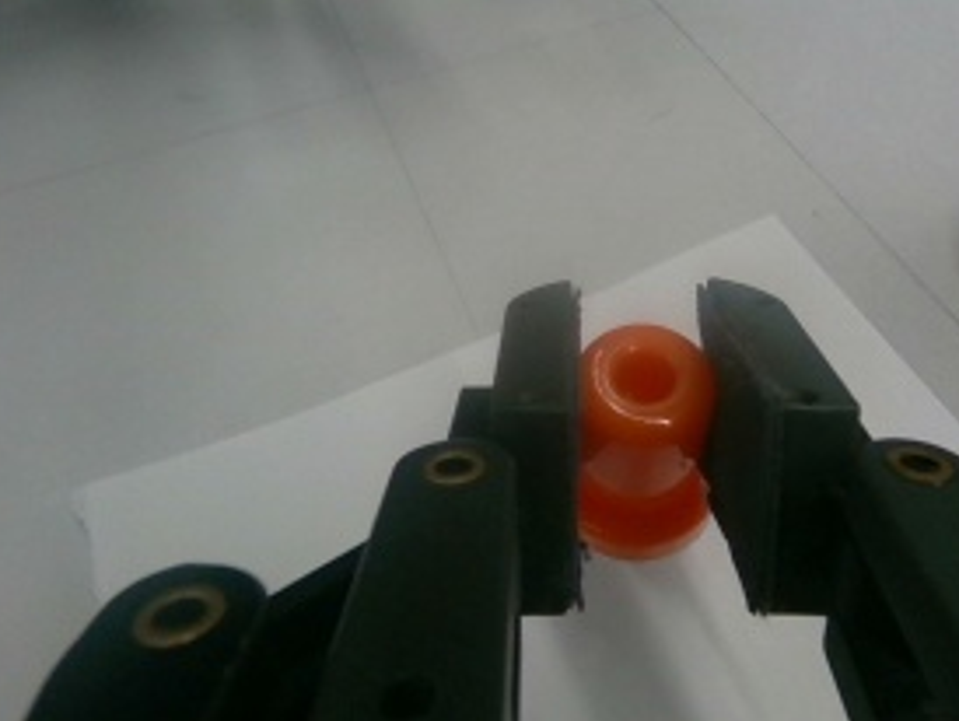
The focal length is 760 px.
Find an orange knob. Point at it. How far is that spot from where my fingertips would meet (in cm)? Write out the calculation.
Where the fingertips would meet: at (632, 348), depth ≈ 11.2 cm
Orange knob: at (642, 369), depth ≈ 8.6 cm
Forward = object depth - fingertip depth = 8.6 - 11.2 = -2.6 cm
Right of the fingertips ≈ -0.1 cm
Down from the fingertips ≈ 0.1 cm
Distance = √(forward² + right² + down²) = √((-2.6)² + (-0.1)² + 0.1²) = 2.6 cm
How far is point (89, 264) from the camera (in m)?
0.177
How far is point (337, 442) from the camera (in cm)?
14.5
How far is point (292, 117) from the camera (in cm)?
20.8
